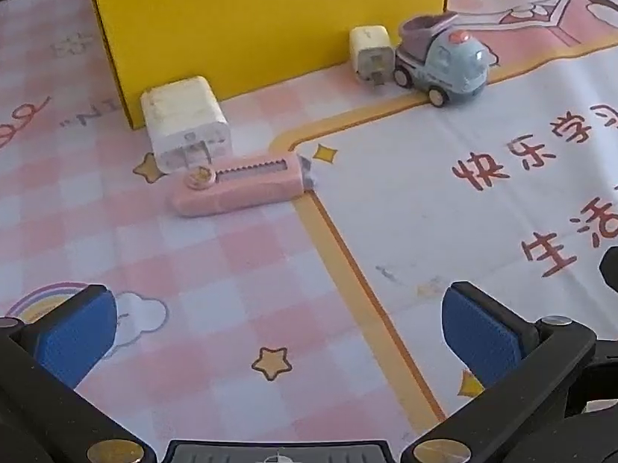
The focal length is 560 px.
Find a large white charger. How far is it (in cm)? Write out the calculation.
Location: (184, 121)
Opposite edges: (148, 135), (223, 114)
Size in the image = sqrt((223 - 148)^2 + (135 - 114)^2) = 78 px
True size ≈ 4.3 cm
Depth = focal length * true size / size in the image = 560 * 4.3 / 78 = 30.9 cm
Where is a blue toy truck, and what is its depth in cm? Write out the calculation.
Location: (444, 68)
Opposite edges: (397, 29), (487, 82)
Size in the image = sqrt((487 - 397)^2 + (82 - 29)^2) = 104 px
True size ≈ 6.5 cm
Depth = focal length * true size / size in the image = 560 * 6.5 / 104 = 35.0 cm
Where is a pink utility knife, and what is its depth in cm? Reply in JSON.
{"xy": [239, 184], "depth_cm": 28.2}
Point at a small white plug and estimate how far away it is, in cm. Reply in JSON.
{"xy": [369, 54], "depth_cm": 34.8}
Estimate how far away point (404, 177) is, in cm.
29.5
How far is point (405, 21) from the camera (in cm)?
34.8
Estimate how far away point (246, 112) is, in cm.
34.8
